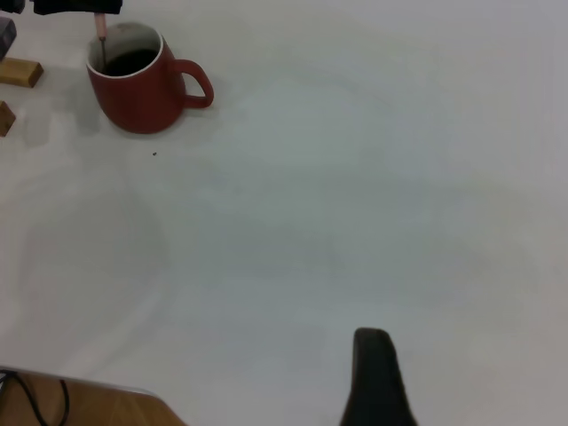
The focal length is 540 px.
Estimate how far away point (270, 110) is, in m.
0.620
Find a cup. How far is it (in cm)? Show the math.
Pixel: (133, 88)
Opposite edges: (96, 99), (175, 57)
Span in the image = √((175 - 96)² + (99 - 57)²) = 89 px
True span ≈ 9.3 cm
Depth = focal length × true span / span in the image = 540 × 9.3 / 89 = 56.4 cm
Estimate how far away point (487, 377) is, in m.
0.461
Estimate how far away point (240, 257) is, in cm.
52.6
